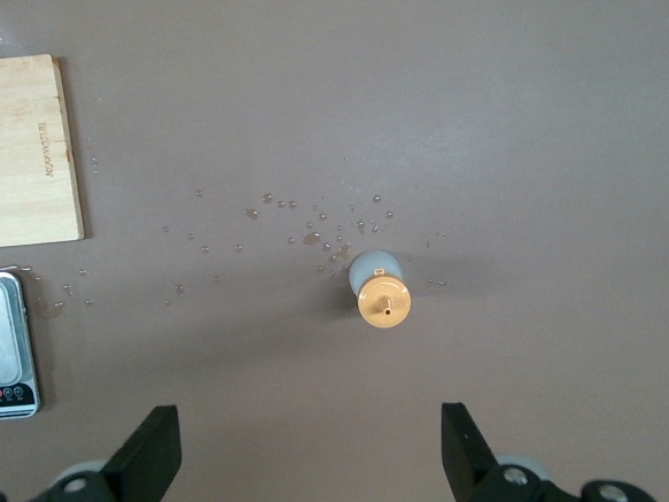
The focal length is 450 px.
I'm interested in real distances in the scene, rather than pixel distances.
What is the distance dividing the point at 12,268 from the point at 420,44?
0.631m

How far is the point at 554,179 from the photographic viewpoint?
58.1 cm

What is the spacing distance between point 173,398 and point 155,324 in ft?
0.358

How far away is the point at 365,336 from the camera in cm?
61.4

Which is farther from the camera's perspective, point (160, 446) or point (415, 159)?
point (415, 159)

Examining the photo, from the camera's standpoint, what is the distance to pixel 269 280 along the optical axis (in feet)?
1.998

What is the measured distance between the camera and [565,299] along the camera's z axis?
59.9 centimetres

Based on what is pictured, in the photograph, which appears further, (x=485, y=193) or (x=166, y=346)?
(x=166, y=346)

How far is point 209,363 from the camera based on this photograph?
2.052 ft

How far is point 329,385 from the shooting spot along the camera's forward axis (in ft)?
2.047

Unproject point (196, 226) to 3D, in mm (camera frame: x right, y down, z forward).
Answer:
(-186, -33, 604)

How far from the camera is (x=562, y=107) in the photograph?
0.570 m

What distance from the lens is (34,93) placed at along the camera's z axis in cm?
57.3

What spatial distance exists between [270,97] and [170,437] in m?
0.509

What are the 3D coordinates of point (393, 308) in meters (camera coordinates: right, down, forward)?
(0.058, 0.057, 0.440)

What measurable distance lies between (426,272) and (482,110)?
225 millimetres

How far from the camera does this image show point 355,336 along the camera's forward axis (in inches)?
24.20

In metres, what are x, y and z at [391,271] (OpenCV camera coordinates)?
(0.065, 0.023, 0.506)

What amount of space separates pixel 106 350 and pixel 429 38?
24.05 inches

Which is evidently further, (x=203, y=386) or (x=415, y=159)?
(x=203, y=386)

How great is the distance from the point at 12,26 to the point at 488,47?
2.029ft
